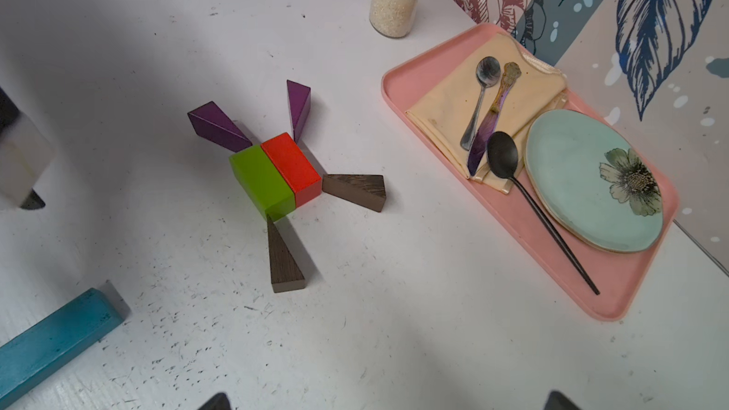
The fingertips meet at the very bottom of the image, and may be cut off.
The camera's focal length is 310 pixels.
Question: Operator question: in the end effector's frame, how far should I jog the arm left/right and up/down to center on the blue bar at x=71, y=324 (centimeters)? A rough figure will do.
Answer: left by 22 centimeters, down by 6 centimeters

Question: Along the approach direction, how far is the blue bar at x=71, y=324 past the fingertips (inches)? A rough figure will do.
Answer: 4 inches

